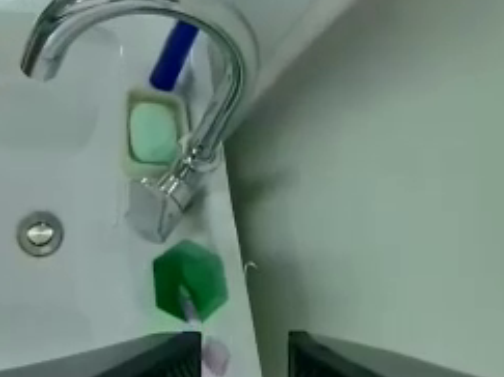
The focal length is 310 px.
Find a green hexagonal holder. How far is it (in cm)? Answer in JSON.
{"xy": [189, 280], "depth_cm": 24.7}
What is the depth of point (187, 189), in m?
0.297
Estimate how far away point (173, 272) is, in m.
0.243
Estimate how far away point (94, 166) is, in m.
0.436
